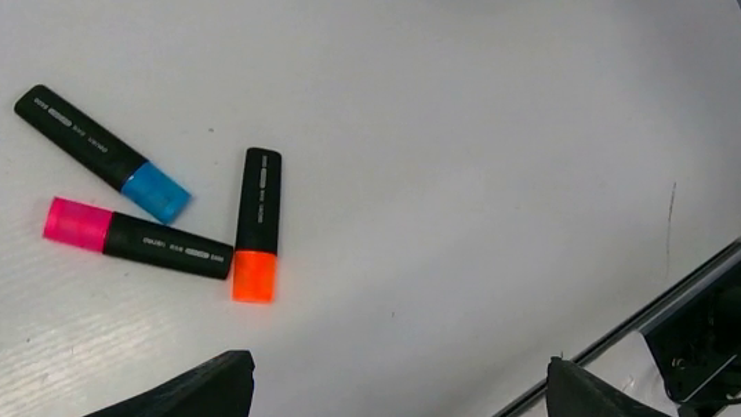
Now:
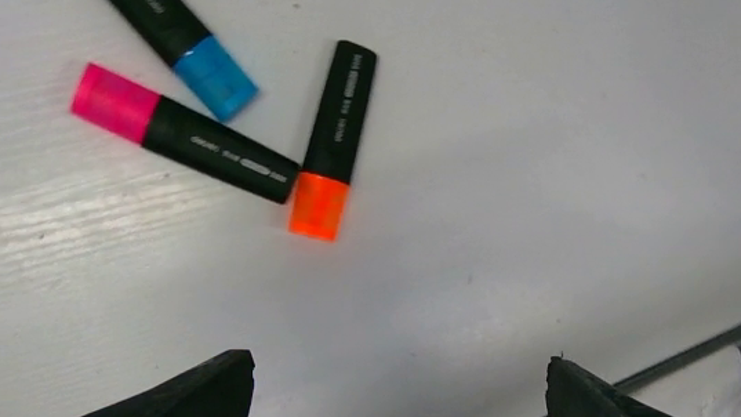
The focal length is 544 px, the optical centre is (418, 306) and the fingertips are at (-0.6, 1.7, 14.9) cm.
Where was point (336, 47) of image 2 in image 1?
[246, 153]
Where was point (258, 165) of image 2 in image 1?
[199, 251]
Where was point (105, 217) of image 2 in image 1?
[79, 315]
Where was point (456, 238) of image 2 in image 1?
[374, 283]
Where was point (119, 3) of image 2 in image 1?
[71, 151]
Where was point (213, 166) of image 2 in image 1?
[162, 259]
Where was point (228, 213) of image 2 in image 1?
[180, 295]
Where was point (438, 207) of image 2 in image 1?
[353, 261]
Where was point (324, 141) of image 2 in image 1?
[249, 224]
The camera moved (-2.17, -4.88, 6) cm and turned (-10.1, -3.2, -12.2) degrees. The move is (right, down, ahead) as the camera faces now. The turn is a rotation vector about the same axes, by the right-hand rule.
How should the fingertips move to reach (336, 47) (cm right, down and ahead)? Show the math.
In image 1: (246, 153)
Lens distortion: small
Corrected for the turn = (246, 153) rotated by (10.1, 3.2, 12.2) degrees = (316, 14)
Parallax in y = 14 − 47 = -33 px
Pixels from centre = 14 − 306 = -292 px
Depth = (focal length × move down − pixels from centre × move ahead) ÷ parallax = (544 × (-4.88) − (-292) × 6) ÷ (-33) = (-2654.72 − (-1752)) ÷ (-33) = -902.72 ÷ (-33) = 27.4 cm
Right of the camera = (x − centre x) × depth ÷ focal length = (336 − 418) × 27.4 ÷ 544 = -4.1 cm
Down from the camera = (y − centre y) × depth ÷ focal length = (47 − 306) × 27.4 ÷ 544 = -13.0 cm
Offset = (right, down, depth) − fingertips = (-4.1, -13.0, 27.4) − (-0.6, 1.7, 14.9) = (-3.5, -14.7, 12.5) cm
Between the fingers? no
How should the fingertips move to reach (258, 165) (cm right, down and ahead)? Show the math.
In image 1: (199, 251)
Lens distortion: small
Corrected for the turn = (199, 251) rotated by (10.1, 3.2, 12.2) degrees = (252, 111)
Parallax in y = 111 − 165 = -54 px
Pixels from centre = 111 − 306 = -195 px
Depth = (focal length × move down − pixels from centre × move ahead) ÷ parallax = (544 × (-4.88) − (-195) × 6) ÷ (-54) = (-2654.72 − (-1170)) ÷ (-54) = -1484.72 ÷ (-54) = 27.5 cm
Right of the camera = (x − centre x) × depth ÷ focal length = (258 − 418) × 27.5 ÷ 544 = -8.1 cm
Down from the camera = (y − centre y) × depth ÷ focal length = (165 − 306) × 27.5 ÷ 544 = -7.1 cm
Offset = (right, down, depth) − fingertips = (-8.1, -7.1, 27.5) − (-0.6, 1.7, 14.9) = (-7.5, -8.8, 12.6) cm
Between the fingers? no
